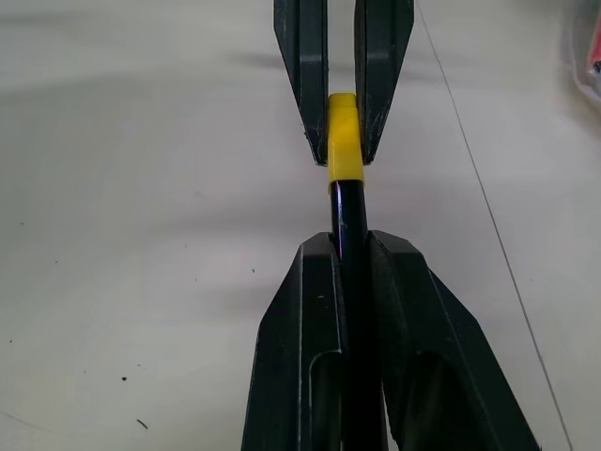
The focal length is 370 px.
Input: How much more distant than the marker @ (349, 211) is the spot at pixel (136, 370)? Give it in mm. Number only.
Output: 75
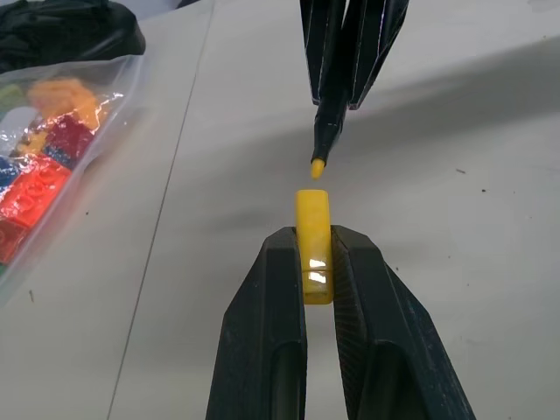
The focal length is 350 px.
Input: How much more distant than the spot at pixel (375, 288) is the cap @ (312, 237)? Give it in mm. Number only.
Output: 26
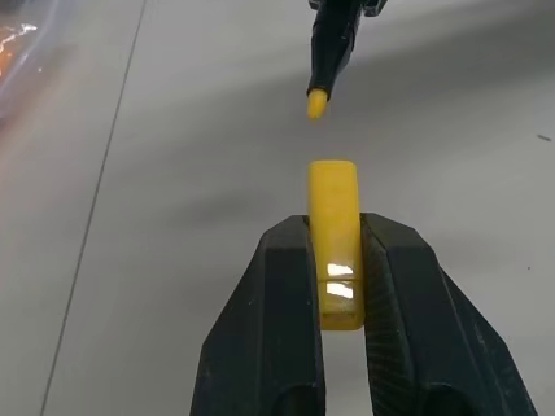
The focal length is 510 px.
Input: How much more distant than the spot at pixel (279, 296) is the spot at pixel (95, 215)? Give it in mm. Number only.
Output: 199
